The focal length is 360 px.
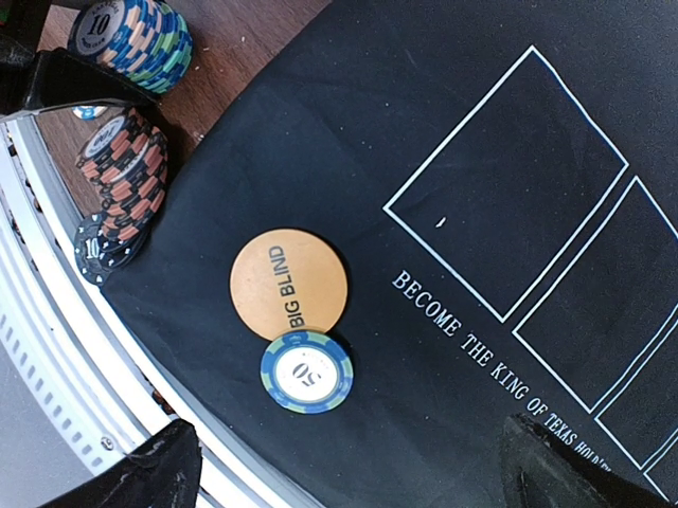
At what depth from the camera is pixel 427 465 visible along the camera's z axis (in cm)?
14.9

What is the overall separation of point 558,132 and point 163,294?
0.616ft

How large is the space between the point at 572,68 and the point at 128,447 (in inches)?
12.25

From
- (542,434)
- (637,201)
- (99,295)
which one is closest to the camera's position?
(542,434)

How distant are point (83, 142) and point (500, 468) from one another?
0.280 metres

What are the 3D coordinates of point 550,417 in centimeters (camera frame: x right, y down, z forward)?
(10.0, 8.1, 14.2)

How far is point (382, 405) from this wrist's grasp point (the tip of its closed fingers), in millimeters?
60

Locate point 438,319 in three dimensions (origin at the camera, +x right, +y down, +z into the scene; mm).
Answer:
(38, 28, 143)

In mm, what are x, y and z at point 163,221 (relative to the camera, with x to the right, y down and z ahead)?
(-79, -13, 144)

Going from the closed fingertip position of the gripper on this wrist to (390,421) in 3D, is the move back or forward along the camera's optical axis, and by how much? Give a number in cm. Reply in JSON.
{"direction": "forward", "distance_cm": 5.7}

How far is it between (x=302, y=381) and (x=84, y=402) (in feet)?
0.501

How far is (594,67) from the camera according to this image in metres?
0.121

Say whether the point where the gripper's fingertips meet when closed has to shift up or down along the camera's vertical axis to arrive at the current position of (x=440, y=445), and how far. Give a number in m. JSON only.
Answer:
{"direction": "down", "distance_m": 0.036}

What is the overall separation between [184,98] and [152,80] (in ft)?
0.065

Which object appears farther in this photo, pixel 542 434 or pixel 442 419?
pixel 442 419

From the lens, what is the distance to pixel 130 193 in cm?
13.3

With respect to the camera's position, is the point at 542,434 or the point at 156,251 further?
the point at 156,251

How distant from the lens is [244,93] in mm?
137

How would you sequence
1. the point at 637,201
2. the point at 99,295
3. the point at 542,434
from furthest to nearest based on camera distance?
the point at 99,295, the point at 637,201, the point at 542,434

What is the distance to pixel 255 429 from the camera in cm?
15.2

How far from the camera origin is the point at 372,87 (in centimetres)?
13.5

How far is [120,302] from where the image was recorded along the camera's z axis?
0.150 metres

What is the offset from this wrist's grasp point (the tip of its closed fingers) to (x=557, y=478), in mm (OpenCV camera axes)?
(48, -2, -30)

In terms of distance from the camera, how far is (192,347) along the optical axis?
0.495 feet

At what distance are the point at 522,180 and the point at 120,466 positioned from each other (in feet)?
0.537

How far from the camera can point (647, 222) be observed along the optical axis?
127mm
